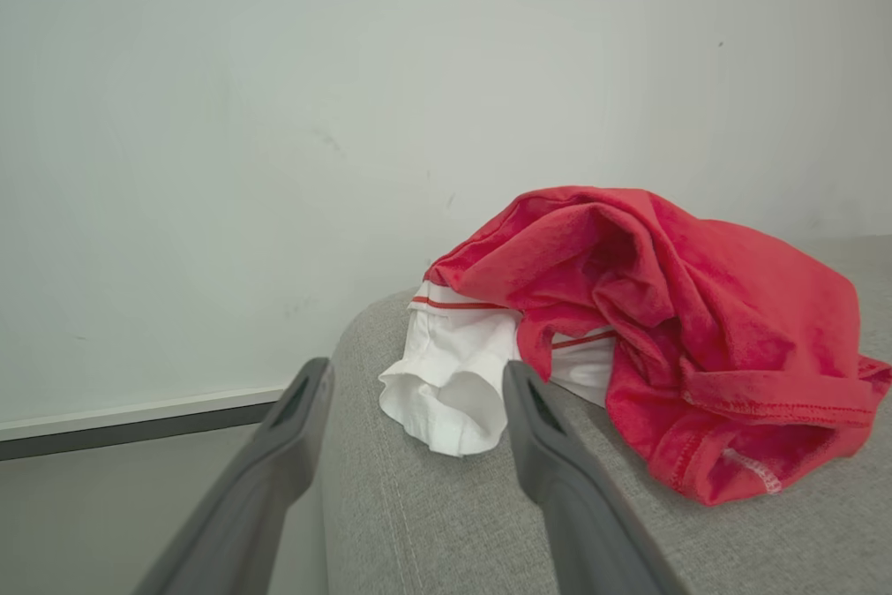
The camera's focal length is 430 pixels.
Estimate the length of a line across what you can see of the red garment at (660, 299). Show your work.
True span ~ 17.1 cm
Edge pixels: (536, 192), (840, 455)
Apparent span = sqrt((840 - 536)**2 + (455 - 192)**2) = 402 px
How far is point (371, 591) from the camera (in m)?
0.202
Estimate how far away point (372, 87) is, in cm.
48.7
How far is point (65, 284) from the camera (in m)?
0.522
